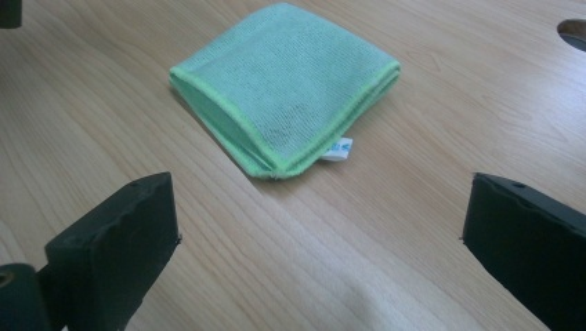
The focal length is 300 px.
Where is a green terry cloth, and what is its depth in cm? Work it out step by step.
Pixel: (279, 84)
Edges: (215, 137), (345, 30)
Apparent span = √((345 - 215)² + (137 - 30)²) = 168 px
Physical span ≈ 12.2 cm
Depth = focal length × physical span / apparent span = 300 × 12.2 / 168 = 21.8 cm
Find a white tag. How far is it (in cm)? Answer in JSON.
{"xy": [336, 155], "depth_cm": 18.8}
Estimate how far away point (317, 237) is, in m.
0.172
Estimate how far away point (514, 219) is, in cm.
7.0
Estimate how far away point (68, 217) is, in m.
0.177
